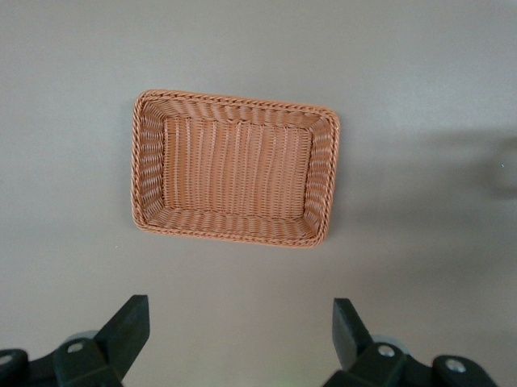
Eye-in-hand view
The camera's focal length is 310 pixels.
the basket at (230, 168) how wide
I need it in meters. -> I'd put it at 0.242 m.
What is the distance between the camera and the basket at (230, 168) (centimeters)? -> About 59.0 cm.
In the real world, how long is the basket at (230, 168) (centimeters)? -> 34.6 cm, roughly.
